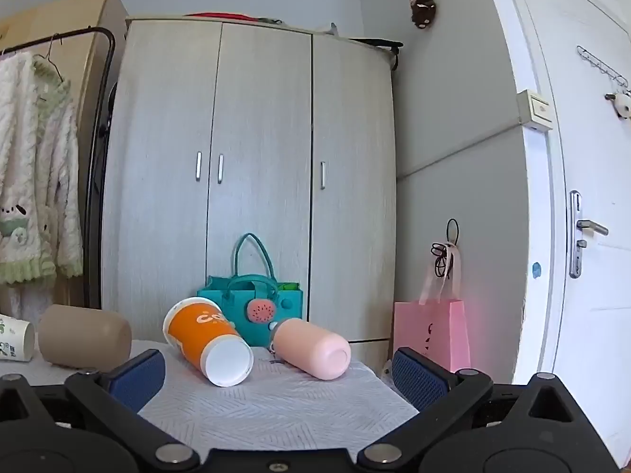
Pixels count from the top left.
A guess about which side of the teal handbag the tan cup located at (x=82, y=338) is on turned out incorrect. Which side was guessed, left or right?
(1) left
(2) right
Answer: 2
Which direction, right or left from the camera's perspective, does the tan cup located at (x=82, y=338) travel if someone pushes it directly toward the orange cup located at (x=195, y=325)?
(1) right
(2) left
Answer: 1
Relative to the teal handbag, does the tan cup located at (x=82, y=338) belong to the foreground or the background of the shot?
(1) the background
(2) the foreground
Answer: 2
